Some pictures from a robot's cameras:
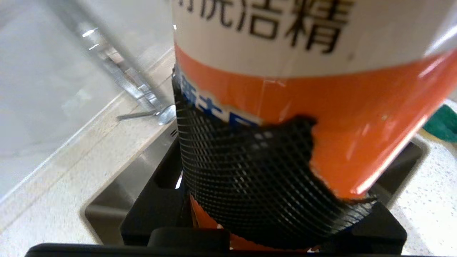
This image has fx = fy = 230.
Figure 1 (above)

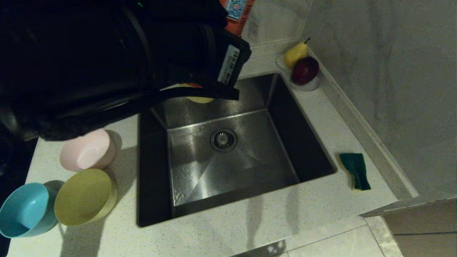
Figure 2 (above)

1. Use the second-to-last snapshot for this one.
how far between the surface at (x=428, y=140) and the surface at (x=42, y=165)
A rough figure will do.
The Euclidean distance from the surface at (x=428, y=140) to the surface at (x=42, y=165) measures 704 mm.
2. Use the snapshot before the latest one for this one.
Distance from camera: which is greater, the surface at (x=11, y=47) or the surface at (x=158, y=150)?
Between the surface at (x=158, y=150) and the surface at (x=11, y=47), the one that lies farther from the camera is the surface at (x=158, y=150).
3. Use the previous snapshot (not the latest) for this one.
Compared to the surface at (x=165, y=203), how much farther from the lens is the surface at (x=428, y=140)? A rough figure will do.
Relative to the camera, the surface at (x=428, y=140) is deeper than the surface at (x=165, y=203) by 311 mm.
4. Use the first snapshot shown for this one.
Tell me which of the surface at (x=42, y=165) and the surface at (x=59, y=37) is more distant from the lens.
Comparing how far the surface at (x=42, y=165) and the surface at (x=59, y=37) are from the camera, the farther is the surface at (x=42, y=165).
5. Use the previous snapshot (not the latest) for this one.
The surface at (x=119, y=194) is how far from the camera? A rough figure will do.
The surface at (x=119, y=194) appears at a camera distance of 497 mm.
